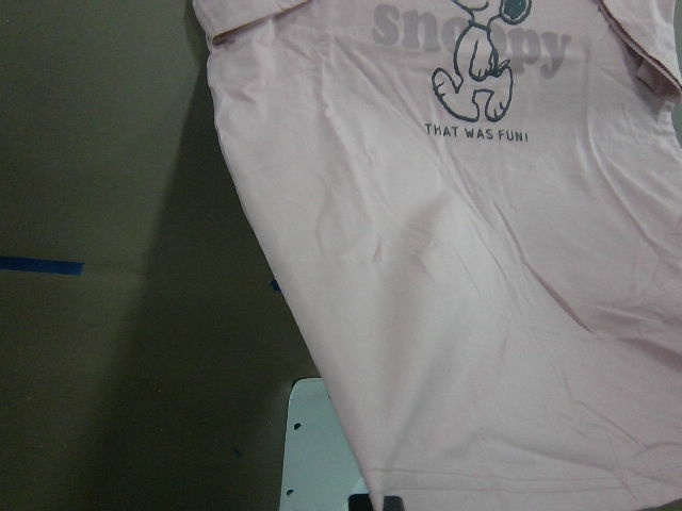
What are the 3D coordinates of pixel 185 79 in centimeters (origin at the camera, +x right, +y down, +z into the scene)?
(-12.1, -14.0, 38.5)

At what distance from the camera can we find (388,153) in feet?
1.30

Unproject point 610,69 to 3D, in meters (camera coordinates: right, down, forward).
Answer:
(0.267, -0.188, 0.490)

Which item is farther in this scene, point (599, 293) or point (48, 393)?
point (599, 293)

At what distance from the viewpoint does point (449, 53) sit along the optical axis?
430mm

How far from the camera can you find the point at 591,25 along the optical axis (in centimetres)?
48.4

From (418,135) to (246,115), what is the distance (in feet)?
0.47

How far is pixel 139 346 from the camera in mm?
382

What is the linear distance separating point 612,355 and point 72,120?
0.47 m

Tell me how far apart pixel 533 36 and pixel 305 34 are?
0.715 feet

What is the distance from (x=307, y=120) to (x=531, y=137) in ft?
0.71

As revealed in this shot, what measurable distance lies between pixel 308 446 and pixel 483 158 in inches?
11.33

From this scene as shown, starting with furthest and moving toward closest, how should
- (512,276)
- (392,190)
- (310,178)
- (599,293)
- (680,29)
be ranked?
(680,29) > (599,293) > (512,276) > (392,190) > (310,178)

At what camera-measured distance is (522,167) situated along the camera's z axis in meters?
0.45

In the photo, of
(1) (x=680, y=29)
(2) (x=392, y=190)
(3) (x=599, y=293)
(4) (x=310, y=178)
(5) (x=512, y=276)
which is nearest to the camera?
(4) (x=310, y=178)

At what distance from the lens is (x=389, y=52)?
0.41m

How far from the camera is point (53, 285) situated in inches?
14.34

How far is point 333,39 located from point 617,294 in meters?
0.33

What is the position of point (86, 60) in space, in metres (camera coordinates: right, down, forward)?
(-0.190, -0.149, 0.369)

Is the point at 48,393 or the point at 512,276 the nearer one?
the point at 48,393

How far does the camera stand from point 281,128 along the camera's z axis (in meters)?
0.37

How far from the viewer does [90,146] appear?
1.227 ft

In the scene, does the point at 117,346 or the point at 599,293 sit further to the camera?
the point at 599,293
